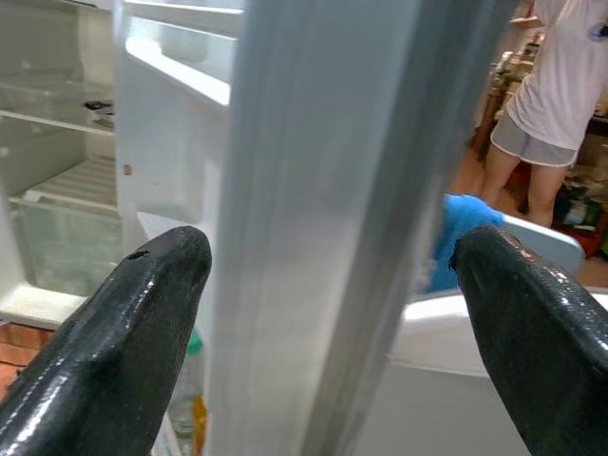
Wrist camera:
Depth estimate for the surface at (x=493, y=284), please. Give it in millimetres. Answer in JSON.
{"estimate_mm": 84}
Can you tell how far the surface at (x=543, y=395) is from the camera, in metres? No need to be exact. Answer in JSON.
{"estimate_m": 0.07}
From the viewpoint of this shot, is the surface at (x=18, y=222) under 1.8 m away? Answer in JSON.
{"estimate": true}
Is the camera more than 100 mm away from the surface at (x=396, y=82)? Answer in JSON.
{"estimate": true}
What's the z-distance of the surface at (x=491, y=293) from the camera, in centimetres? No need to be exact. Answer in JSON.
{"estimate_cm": 8}
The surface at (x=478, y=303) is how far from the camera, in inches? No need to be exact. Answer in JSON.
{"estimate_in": 4}
